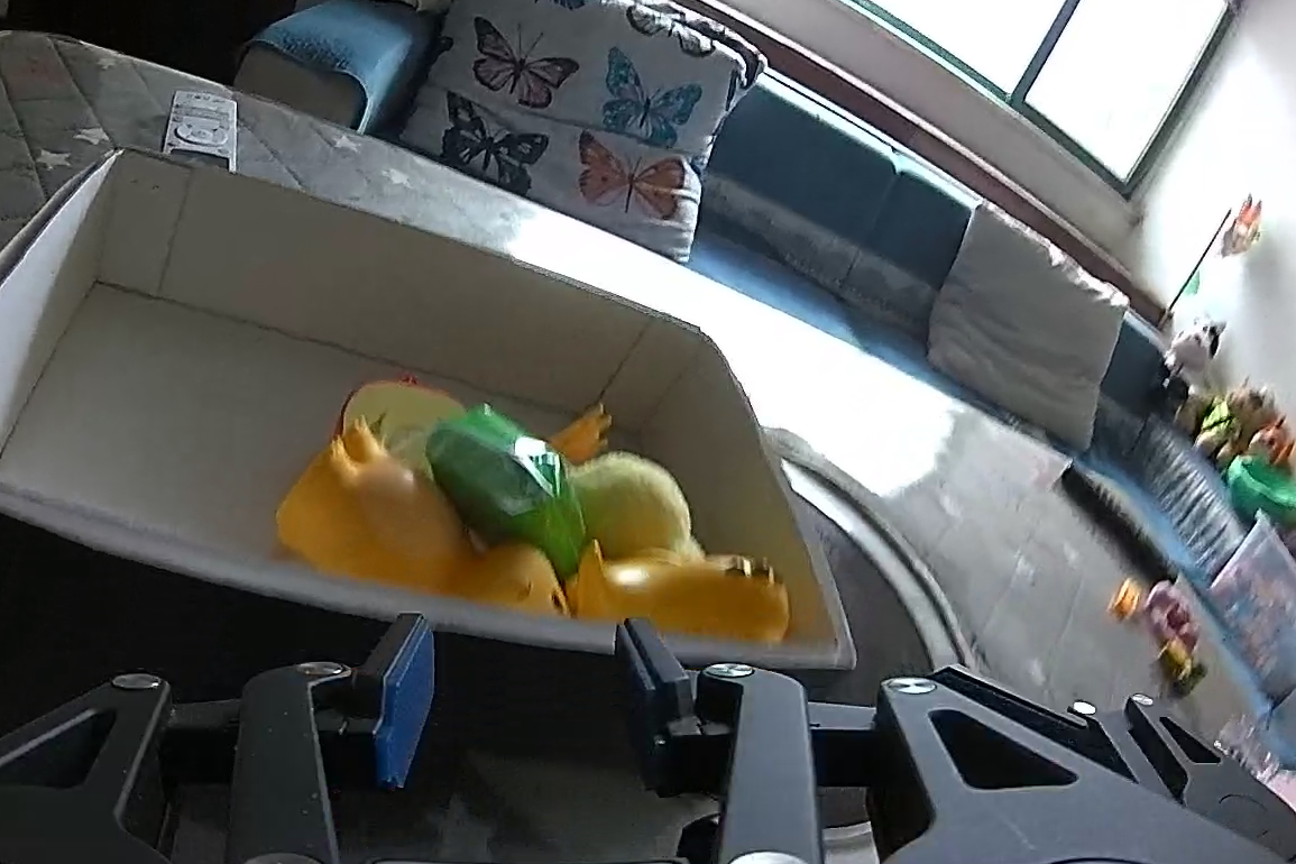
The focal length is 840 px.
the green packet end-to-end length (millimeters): 55
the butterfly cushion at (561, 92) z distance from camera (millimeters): 1527
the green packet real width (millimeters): 33
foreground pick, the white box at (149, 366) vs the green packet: green packet
